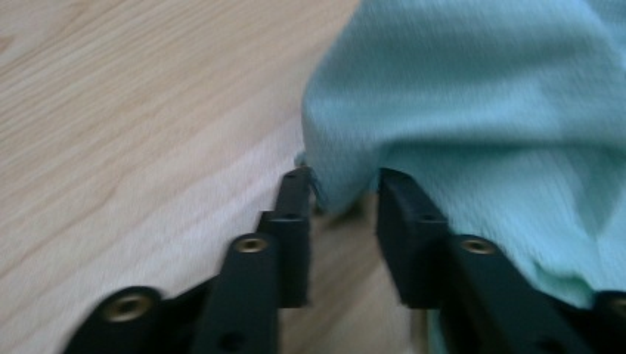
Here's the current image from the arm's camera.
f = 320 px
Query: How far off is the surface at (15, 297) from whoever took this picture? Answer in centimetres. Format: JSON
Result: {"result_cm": 10.0}
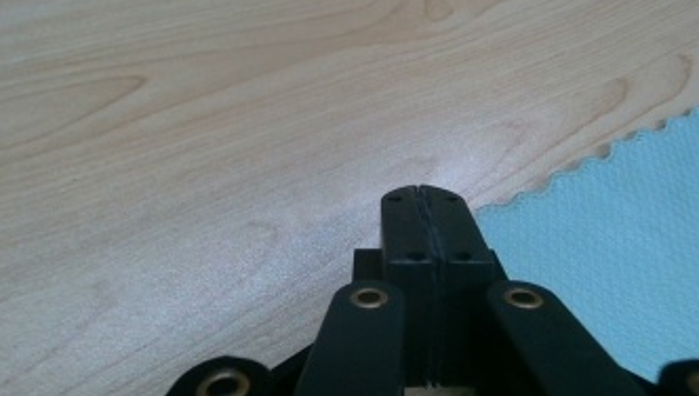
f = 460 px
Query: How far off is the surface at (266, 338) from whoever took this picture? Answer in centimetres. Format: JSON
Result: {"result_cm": 11.1}
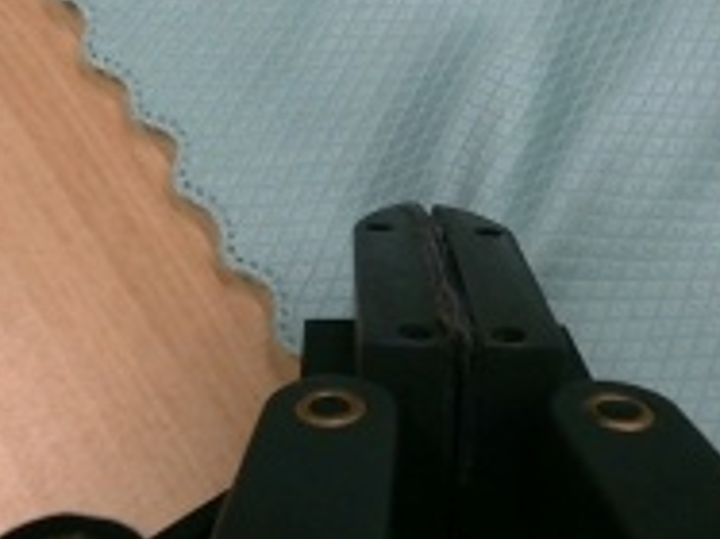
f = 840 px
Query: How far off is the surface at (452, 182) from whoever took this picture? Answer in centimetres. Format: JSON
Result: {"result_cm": 12.7}
